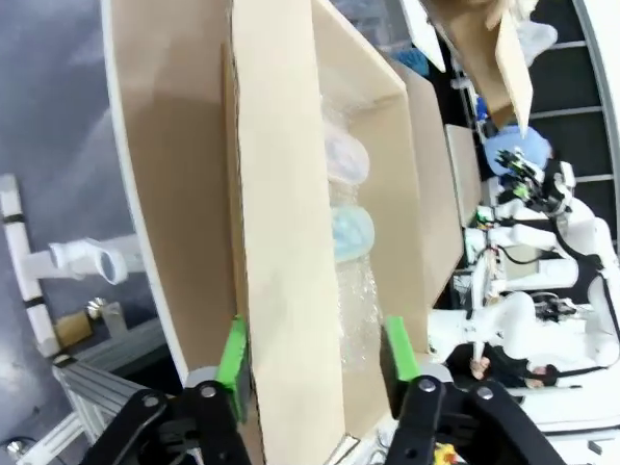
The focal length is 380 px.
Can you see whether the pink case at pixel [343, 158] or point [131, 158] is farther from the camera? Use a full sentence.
Between the pink case at pixel [343, 158] and point [131, 158], the one lying at greater depth is the pink case at pixel [343, 158].
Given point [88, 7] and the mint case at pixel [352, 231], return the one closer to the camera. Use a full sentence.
Of the two, point [88, 7] and the mint case at pixel [352, 231], the one nearest the camera is the mint case at pixel [352, 231].
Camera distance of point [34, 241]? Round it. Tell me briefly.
Point [34, 241] sits 0.90 meters from the camera.
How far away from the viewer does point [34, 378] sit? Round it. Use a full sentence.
Judging by eye, point [34, 378] is 0.84 meters from the camera.
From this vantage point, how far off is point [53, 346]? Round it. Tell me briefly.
Along the camera's viewing axis, point [53, 346] is 0.90 meters out.
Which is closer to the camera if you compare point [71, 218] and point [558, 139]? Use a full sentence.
In the depth comparison of point [71, 218] and point [558, 139], the closer one is point [71, 218].
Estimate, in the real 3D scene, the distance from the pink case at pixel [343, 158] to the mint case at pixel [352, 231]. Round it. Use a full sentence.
In the real scene, the pink case at pixel [343, 158] and the mint case at pixel [352, 231] are separated by 0.08 meters, point to point.
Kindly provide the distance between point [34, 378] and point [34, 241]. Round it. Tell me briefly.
The Euclidean distance from point [34, 378] to point [34, 241] measures 0.41 meters.
